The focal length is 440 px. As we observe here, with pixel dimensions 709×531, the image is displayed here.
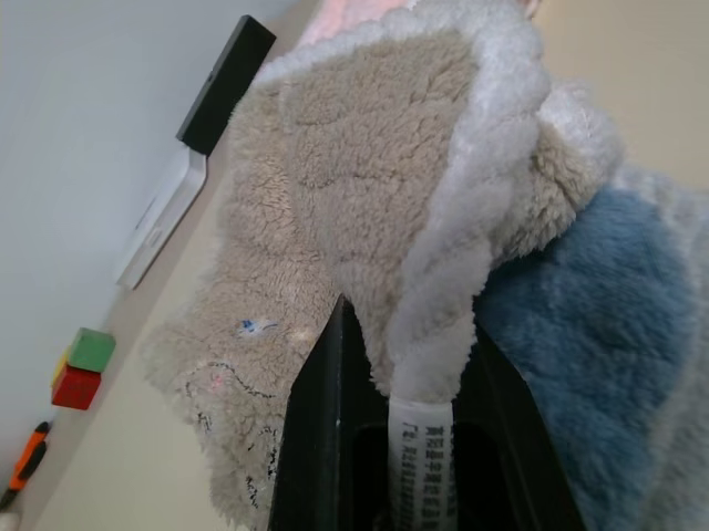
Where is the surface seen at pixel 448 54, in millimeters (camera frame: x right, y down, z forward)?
(16, -34, 71)

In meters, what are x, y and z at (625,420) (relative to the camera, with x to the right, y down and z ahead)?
(0.045, 0.025, 0.070)

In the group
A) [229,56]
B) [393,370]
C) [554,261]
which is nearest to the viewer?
[393,370]

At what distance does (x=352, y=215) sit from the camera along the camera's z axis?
70mm

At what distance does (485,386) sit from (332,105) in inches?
2.34

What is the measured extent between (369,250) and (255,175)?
0.209 feet

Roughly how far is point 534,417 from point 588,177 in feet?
0.136

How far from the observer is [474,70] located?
0.066 metres

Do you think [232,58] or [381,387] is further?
[232,58]

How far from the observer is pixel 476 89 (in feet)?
0.209

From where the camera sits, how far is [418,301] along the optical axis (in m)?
0.057

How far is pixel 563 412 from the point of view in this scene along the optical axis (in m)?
0.077

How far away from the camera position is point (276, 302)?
0.366ft

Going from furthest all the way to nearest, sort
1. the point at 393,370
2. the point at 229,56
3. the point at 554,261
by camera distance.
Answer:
the point at 229,56
the point at 554,261
the point at 393,370

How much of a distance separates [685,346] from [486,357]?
3.2 centimetres

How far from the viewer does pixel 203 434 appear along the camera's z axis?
98mm

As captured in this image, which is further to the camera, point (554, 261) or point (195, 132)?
point (195, 132)

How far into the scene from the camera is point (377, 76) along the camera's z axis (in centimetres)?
7.9

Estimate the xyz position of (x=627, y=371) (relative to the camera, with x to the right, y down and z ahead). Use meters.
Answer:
(0.046, 0.018, 0.072)

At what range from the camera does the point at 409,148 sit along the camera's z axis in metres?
0.068

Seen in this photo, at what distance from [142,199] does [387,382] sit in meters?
0.641

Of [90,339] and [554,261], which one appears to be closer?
[554,261]
